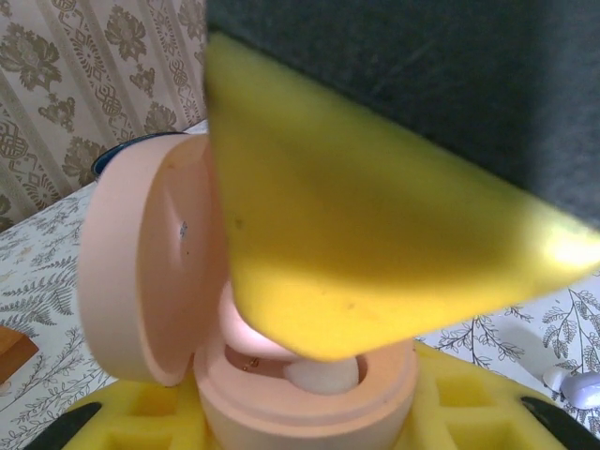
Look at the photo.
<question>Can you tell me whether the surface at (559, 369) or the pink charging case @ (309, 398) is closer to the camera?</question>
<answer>The pink charging case @ (309, 398).</answer>
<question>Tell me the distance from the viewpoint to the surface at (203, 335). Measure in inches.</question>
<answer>2.6 inches.</answer>
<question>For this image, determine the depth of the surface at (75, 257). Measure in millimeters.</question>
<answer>354 millimeters.</answer>
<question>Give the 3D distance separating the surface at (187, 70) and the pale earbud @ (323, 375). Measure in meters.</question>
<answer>0.679 meters.</answer>
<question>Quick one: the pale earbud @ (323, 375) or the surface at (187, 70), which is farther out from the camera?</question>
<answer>The surface at (187, 70).</answer>
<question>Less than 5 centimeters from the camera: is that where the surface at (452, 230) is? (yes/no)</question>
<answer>Yes.</answer>
